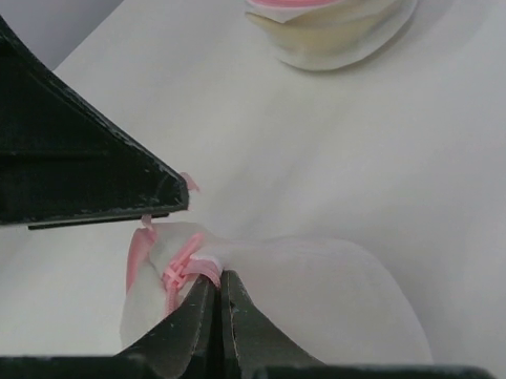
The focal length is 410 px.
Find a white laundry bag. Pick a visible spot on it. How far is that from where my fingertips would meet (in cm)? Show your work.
Where the fingertips would meet: pixel (219, 282), depth ≈ 14.9 cm
White laundry bag: pixel (324, 20), depth ≈ 34.9 cm
Ahead = object depth - fingertip depth = 34.9 - 14.9 = 20.0 cm
Right of the fingertips ≈ 8.5 cm
Down from the fingertips ≈ -19.6 cm
Total distance = √(ahead² + right² + down²) = √(20.0² + 8.5² + (-19.6)²) = 29.3 cm
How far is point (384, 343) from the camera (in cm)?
27.0
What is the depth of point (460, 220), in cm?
29.1
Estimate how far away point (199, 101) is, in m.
0.470
